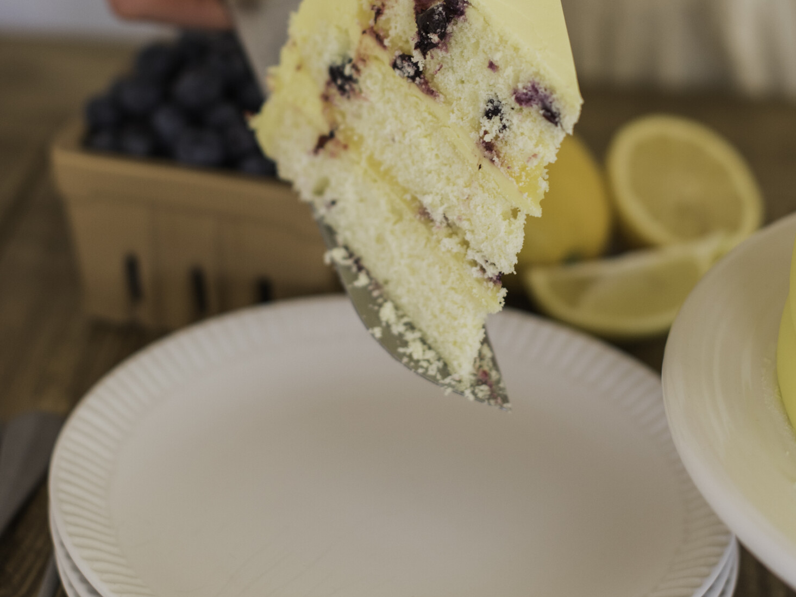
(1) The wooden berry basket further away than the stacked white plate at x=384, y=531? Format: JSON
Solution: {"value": true}
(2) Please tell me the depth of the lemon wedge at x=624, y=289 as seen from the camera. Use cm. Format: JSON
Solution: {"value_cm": 62.6}
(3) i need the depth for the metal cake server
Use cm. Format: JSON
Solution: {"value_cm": 56.2}
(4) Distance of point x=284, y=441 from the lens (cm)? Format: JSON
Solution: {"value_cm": 53.2}
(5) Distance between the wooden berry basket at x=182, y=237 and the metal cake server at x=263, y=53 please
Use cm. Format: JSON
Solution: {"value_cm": 8.6}
